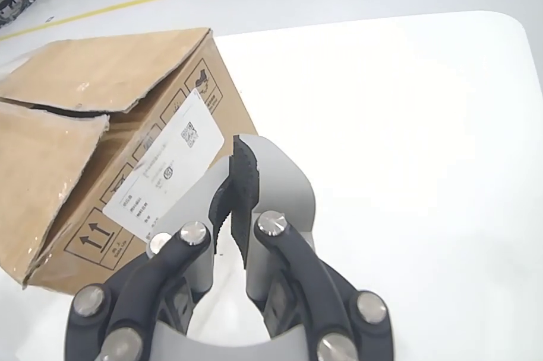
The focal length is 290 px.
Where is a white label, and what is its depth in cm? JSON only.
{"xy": [169, 165], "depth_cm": 24.6}
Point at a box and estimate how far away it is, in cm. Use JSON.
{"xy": [33, 153], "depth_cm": 22.3}
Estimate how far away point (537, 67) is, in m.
0.93
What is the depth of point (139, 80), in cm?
22.9
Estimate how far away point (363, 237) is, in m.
0.26
